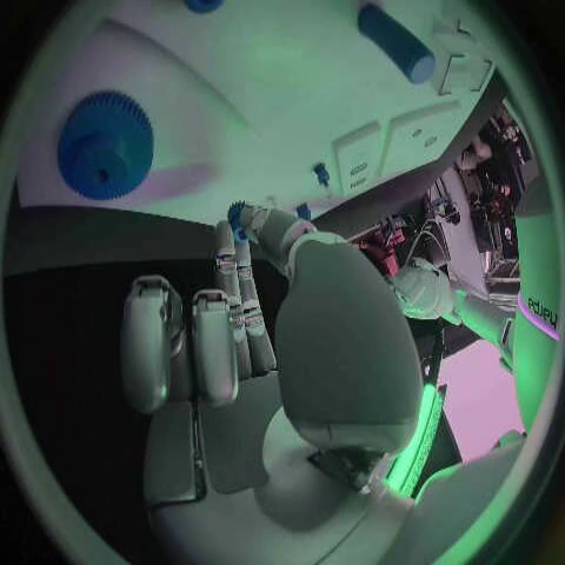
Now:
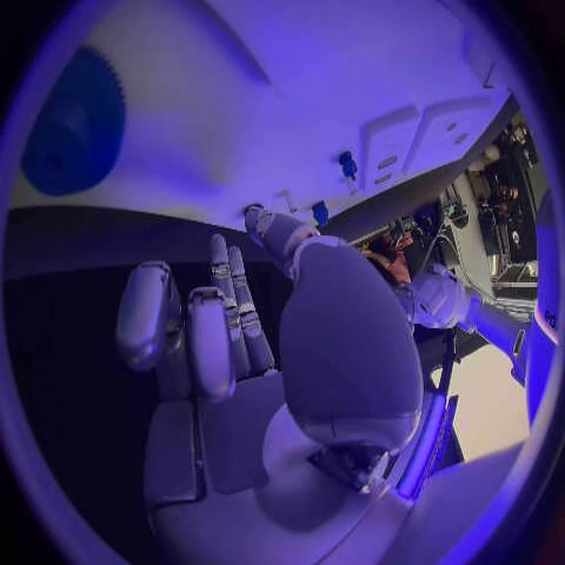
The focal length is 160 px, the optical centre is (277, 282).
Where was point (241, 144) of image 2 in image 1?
[233, 163]
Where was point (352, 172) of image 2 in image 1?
[325, 179]
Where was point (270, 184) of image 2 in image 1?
[256, 191]
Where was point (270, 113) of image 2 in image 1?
[253, 141]
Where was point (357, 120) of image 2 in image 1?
[325, 138]
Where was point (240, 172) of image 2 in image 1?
[233, 183]
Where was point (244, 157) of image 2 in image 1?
[235, 172]
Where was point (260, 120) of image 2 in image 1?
[247, 146]
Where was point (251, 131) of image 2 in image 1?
[240, 154]
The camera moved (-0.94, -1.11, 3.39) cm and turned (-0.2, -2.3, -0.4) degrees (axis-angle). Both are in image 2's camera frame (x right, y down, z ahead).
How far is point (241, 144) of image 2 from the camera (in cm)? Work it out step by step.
Same point in image 1: (233, 163)
Lens distortion: too large to triangulate
Estimated depth ≈ 8.6 cm
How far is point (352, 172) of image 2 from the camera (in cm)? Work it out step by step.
Same point in image 1: (325, 179)
Lens distortion: too large to triangulate
Estimated depth ≈ 12.8 cm
